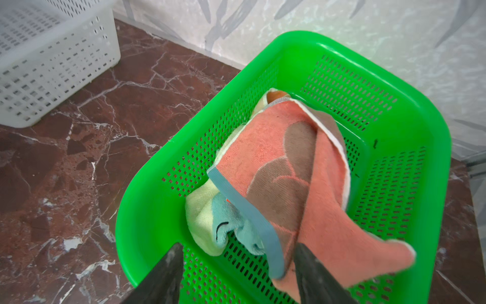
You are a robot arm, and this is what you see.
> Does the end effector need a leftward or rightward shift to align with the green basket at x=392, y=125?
Right
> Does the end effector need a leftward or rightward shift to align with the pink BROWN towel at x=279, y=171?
Right
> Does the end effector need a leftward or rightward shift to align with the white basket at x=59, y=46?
Left
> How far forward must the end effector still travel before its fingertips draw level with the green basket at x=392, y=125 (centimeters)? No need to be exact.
~20 cm
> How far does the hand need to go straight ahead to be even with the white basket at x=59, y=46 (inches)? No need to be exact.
~8 in
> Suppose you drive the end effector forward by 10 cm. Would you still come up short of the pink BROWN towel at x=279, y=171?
Nope
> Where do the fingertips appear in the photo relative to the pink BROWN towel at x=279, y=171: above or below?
Below
